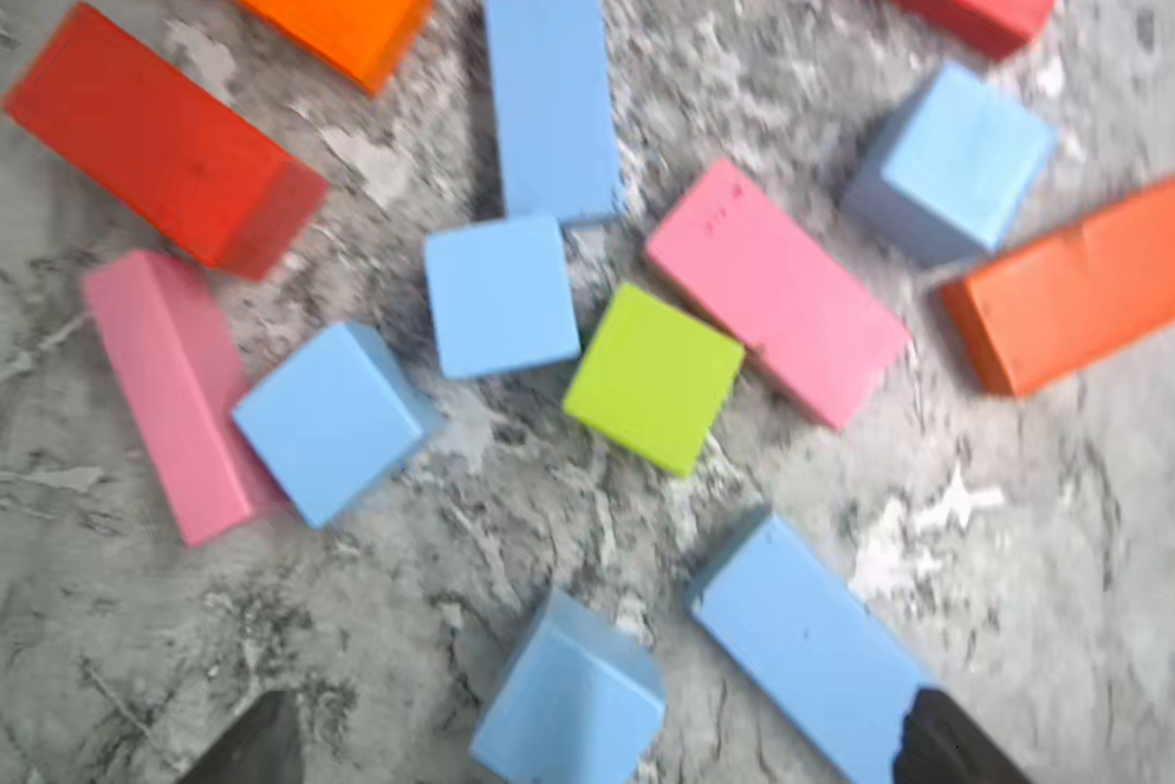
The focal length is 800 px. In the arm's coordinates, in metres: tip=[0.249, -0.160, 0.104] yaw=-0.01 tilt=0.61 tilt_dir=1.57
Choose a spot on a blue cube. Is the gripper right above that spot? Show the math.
Blue cube: pixel (567, 711)
Where the gripper would land: (588, 560)
Gap right in the image ~ -0.004 m
Gap up in the image ~ -0.021 m
Image right, in the arm's axes = (cos(yaw), sin(yaw)) = (cos(-0.01), sin(-0.01)) = (1.000, -0.010)
Image up, in the arm's axes = (-sin(yaw), cos(yaw)) = (0.010, 1.000)
Move = gap right * image right + gap up * image up = -0.004 * (1.000, -0.010) + (-0.021) * (0.010, 1.000) = (-0.004, -0.021) m
Target = tip + move = (0.249, -0.160) + (-0.004, -0.021) = (0.245, -0.181) m
Length of the move = sqrt((-0.004)**2 + (-0.021)**2) = 0.021 m
Lined up (within 0.02 m)? 0.021 >= 0.02, so no
